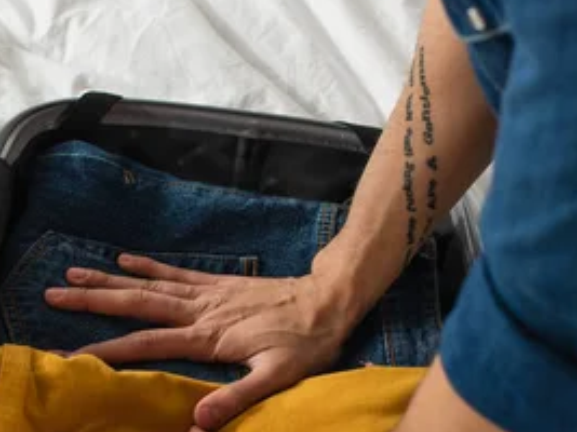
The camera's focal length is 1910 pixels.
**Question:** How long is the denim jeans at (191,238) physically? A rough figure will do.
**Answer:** 29 cm

